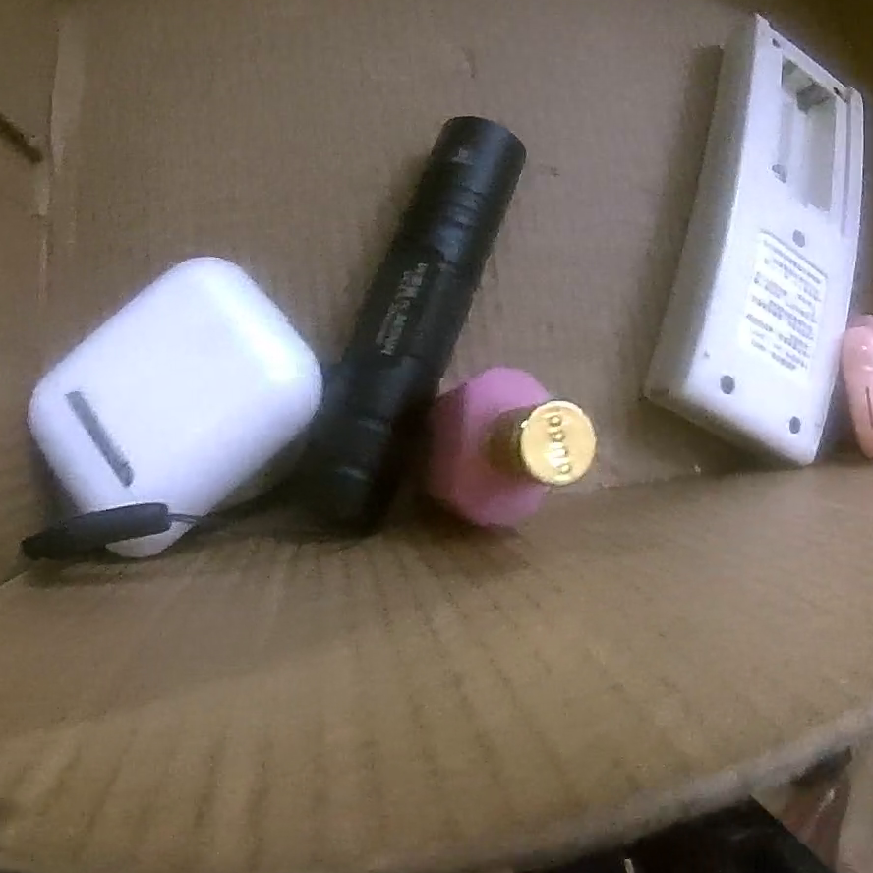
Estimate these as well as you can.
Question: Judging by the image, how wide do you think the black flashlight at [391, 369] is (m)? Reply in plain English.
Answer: The black flashlight at [391, 369] is approximately 0.019 m in width.

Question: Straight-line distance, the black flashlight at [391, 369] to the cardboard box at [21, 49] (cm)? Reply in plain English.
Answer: A string stretched from the black flashlight at [391, 369] to the cardboard box at [21, 49] would measure 11.7 cm.

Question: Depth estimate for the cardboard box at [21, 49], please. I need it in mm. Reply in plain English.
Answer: In camera coordinates, the cardboard box at [21, 49] has a depth of 100 mm.

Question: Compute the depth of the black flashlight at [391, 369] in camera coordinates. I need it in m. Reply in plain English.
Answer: From where the picture was taken, the black flashlight at [391, 369] is about 0.110 m away.

